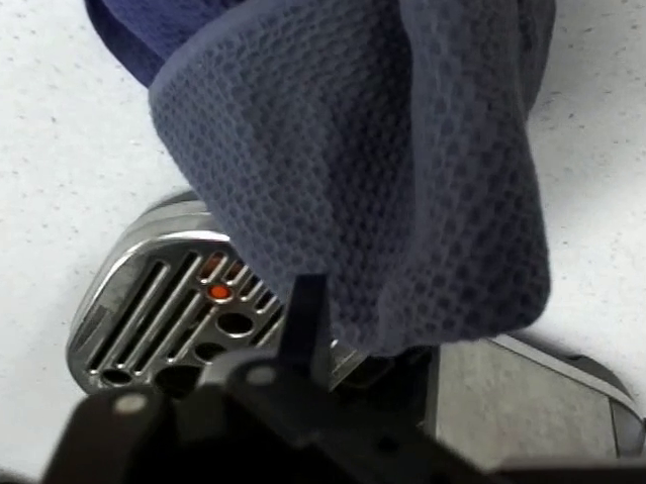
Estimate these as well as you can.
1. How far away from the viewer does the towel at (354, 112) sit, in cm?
23.5 cm
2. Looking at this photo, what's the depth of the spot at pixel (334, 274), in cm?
23.3 cm
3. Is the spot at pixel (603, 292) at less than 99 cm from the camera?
yes
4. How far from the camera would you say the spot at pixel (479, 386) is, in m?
0.382 m
